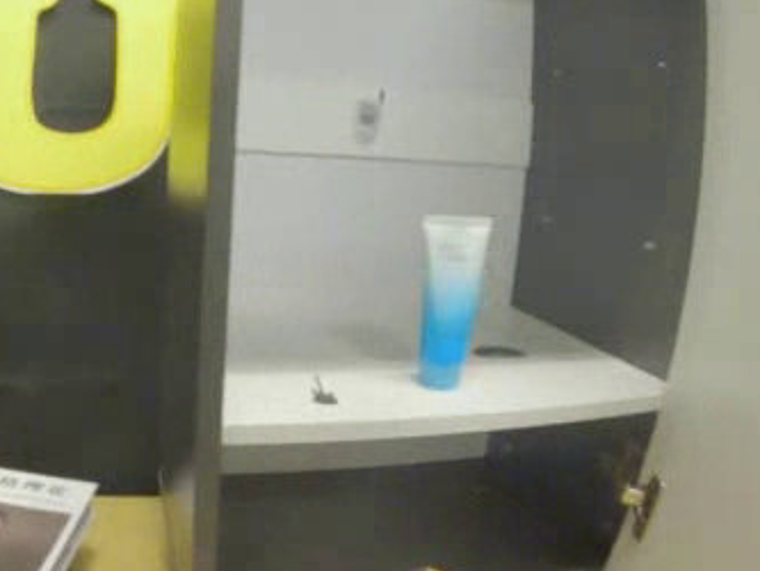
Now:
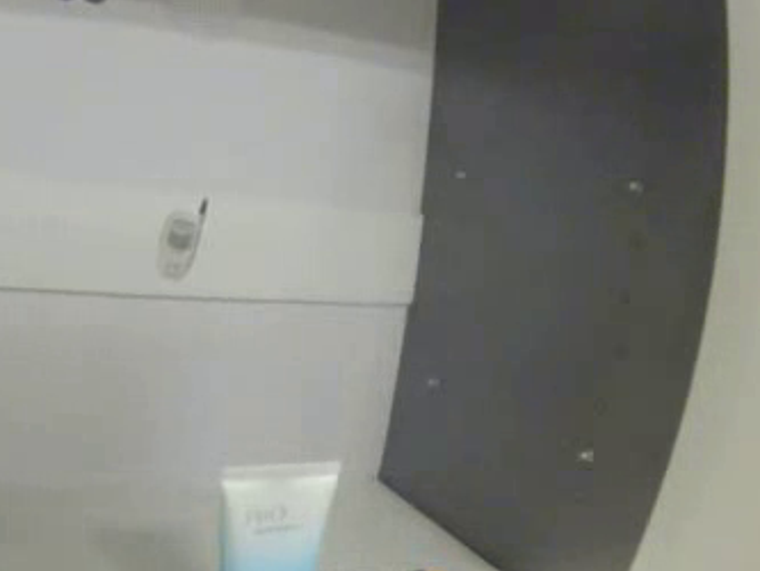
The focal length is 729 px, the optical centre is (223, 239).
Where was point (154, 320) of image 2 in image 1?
[354, 176]
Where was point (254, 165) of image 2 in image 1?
[417, 70]
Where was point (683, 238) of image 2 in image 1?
[687, 94]
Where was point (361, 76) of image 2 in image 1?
[483, 7]
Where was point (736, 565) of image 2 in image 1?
[737, 291]
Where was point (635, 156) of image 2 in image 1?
[658, 48]
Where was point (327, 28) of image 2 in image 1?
out of view
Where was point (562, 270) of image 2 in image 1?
[623, 126]
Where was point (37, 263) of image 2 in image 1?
[275, 137]
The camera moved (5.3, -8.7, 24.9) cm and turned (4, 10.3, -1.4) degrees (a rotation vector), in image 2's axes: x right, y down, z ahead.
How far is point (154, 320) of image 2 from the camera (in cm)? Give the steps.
Same point in image 1: (354, 176)
Lens distortion: too large to triangulate
Estimated depth ≈ 53.3 cm
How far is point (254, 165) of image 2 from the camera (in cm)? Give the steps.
Same point in image 1: (417, 70)
Lens distortion: too large to triangulate
Estimated depth ≈ 54.7 cm
